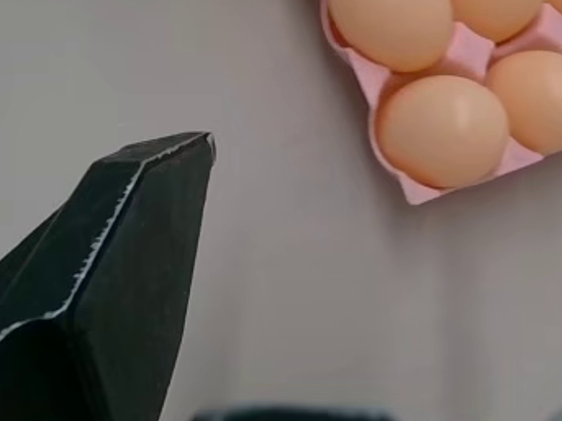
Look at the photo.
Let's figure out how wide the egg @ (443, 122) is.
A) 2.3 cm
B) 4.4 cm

B

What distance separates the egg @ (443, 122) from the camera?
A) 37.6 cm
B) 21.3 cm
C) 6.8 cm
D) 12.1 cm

B

